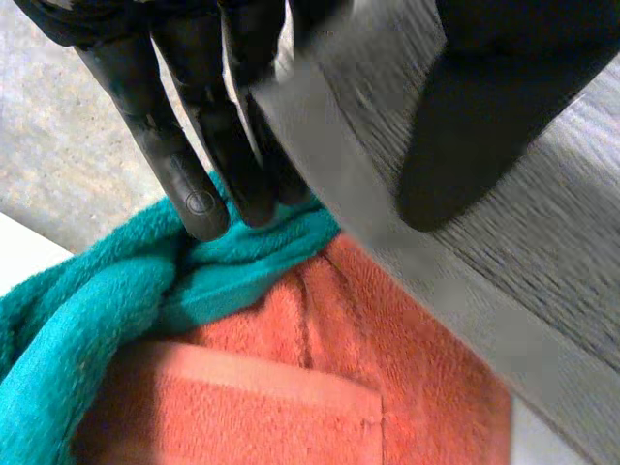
Between the spot at [36, 132] and the spot at [358, 271], the one that comes first in depth is the spot at [358, 271].
The Euclidean distance from the spot at [51, 370] to the spot at [80, 370] measures 9mm.
Between the spot at [358, 271] and the spot at [123, 339], the distance is 108mm.
The range from the camera to the spot at [51, 370] is 129mm.
The 3D distance between the spot at [36, 132] and the spot at [174, 362] comes to 462mm.
